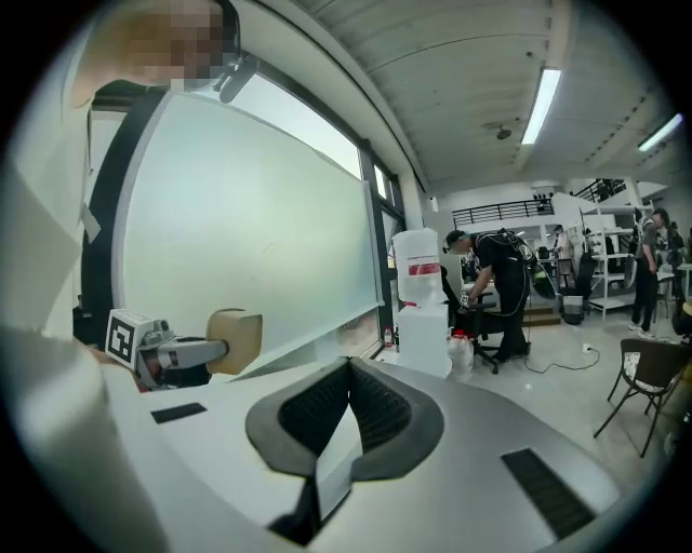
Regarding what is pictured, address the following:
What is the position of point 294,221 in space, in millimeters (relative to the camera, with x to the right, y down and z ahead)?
(-297, -297, 831)

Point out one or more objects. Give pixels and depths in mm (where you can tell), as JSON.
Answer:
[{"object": "white water dispenser", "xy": [422, 301]}, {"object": "container", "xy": [234, 340], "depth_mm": 211}]

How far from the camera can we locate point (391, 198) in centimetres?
223.1

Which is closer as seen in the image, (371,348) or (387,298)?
(371,348)

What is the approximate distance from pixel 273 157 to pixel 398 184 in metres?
2.087

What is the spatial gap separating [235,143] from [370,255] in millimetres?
1286

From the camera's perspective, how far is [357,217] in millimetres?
1364

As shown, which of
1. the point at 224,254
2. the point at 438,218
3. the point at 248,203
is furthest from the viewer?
the point at 438,218

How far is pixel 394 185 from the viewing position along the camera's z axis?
2272 mm

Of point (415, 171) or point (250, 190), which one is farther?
point (415, 171)

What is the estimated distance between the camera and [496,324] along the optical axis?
4.086 feet

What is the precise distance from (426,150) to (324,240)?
7.653 ft

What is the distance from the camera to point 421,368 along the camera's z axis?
868mm

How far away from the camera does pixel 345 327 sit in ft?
3.833

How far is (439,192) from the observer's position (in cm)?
293.9

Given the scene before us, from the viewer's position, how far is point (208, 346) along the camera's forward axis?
0.569ft

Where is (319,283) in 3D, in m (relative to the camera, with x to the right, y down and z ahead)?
(-0.179, 0.040, 0.956)

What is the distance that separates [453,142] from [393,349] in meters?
2.833
